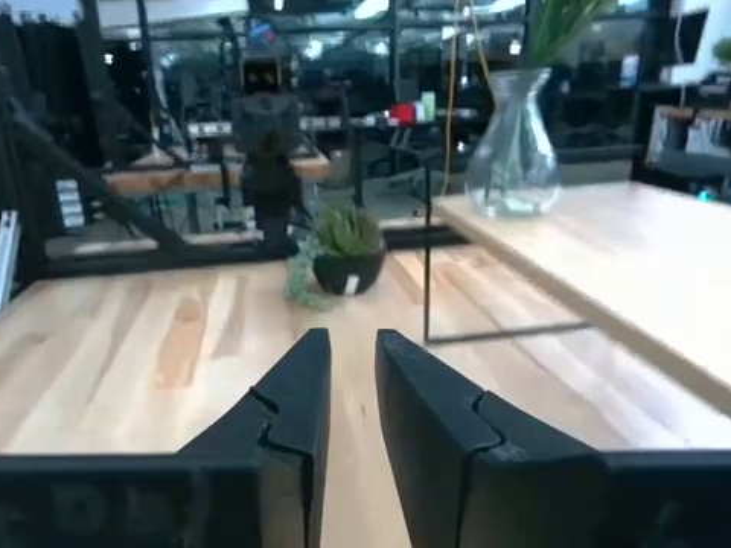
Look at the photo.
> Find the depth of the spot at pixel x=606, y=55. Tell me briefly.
The spot at pixel x=606, y=55 sits 417.4 cm from the camera.
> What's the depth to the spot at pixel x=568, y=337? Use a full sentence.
The distance from the camera to the spot at pixel x=568, y=337 comes out to 51.2 cm.
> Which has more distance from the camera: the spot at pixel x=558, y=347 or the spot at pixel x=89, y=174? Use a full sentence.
From the camera's viewpoint, the farther of the spot at pixel x=89, y=174 and the spot at pixel x=558, y=347 is the spot at pixel x=89, y=174.
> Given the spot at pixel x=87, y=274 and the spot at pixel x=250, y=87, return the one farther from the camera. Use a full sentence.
In terms of distance to the camera, between the spot at pixel x=87, y=274 and the spot at pixel x=250, y=87 the larger belongs to the spot at pixel x=87, y=274.
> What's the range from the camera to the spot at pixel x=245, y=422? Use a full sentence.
Relative to the camera, the spot at pixel x=245, y=422 sits at a depth of 6.5 cm.
